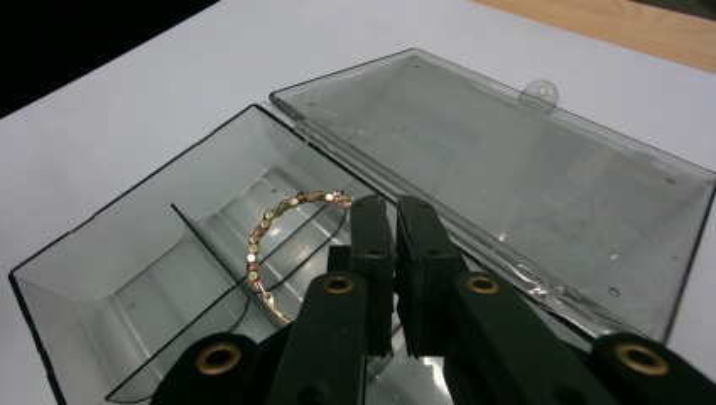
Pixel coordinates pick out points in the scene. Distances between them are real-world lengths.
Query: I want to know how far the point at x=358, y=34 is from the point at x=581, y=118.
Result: 16.8 cm.
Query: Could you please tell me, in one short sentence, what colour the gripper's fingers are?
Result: The gripper's fingers are black.
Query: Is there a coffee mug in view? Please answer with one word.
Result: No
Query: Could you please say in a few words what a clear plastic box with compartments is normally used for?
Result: Storing and sorting small items
